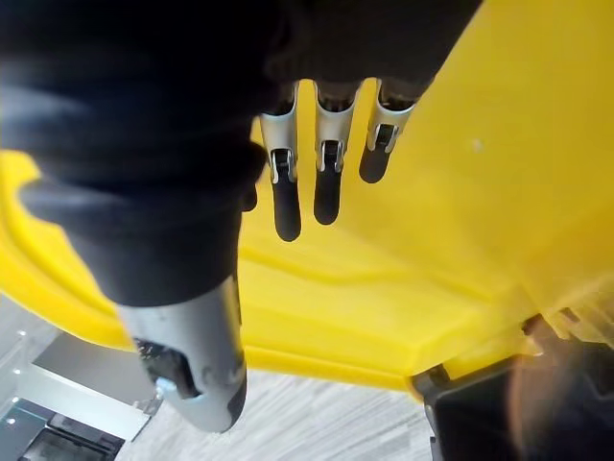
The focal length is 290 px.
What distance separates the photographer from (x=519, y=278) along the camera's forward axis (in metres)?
0.228

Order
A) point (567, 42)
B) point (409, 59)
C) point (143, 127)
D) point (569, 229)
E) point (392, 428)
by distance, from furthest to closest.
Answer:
point (392, 428), point (569, 229), point (567, 42), point (409, 59), point (143, 127)

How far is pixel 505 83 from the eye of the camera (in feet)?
0.488

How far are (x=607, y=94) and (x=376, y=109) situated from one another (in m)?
0.139

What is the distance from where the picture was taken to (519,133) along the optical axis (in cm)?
16.5

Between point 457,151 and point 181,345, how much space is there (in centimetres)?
17.8

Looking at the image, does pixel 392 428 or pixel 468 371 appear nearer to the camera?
pixel 468 371

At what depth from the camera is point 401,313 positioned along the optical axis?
9.92 inches

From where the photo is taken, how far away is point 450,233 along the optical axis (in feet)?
0.673

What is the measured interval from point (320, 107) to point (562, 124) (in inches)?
5.91

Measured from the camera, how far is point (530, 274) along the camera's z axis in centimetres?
22.4

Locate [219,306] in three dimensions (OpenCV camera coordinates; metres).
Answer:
(-0.020, 0.016, 0.072)

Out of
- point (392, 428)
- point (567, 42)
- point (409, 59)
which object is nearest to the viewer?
point (409, 59)

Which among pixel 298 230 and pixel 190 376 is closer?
pixel 190 376

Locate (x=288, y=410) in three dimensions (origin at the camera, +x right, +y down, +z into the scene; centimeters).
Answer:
(-4.2, 66.4, 113.0)

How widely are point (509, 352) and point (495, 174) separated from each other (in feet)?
0.502

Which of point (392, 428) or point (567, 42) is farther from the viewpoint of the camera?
point (392, 428)

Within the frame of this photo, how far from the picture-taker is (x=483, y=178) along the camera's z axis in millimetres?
183

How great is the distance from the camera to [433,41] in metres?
0.067

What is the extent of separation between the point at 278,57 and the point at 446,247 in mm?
196

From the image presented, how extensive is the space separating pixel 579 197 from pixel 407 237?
10.9cm

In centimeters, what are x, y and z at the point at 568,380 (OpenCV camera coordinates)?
(19.5, 10.2, 20.6)

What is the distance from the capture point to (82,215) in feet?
0.167
